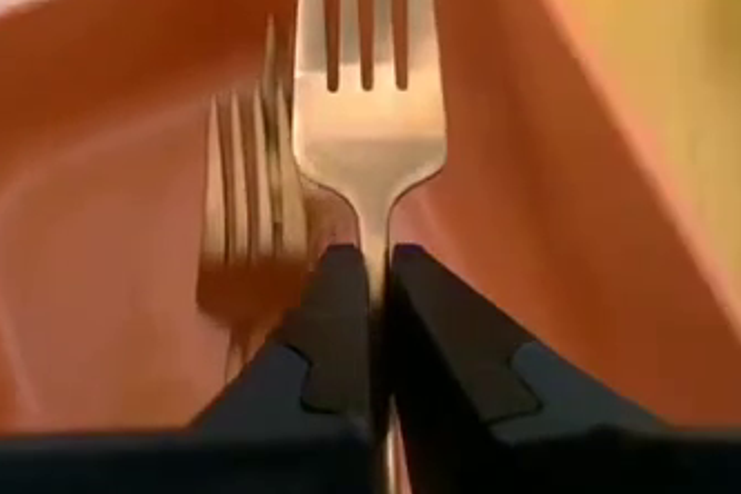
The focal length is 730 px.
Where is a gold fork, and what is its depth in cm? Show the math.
Position in the image: (252, 270)
Edge pixels: (205, 202), (303, 202)
Span in pixels = 303 - 205 = 98 px
Physical span ≈ 2.3 cm
Depth = focal length × physical span / span in pixels = 730 × 2.3 / 98 = 17.1 cm
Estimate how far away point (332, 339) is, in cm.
7.6
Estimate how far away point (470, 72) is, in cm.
14.8
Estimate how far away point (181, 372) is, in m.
0.175
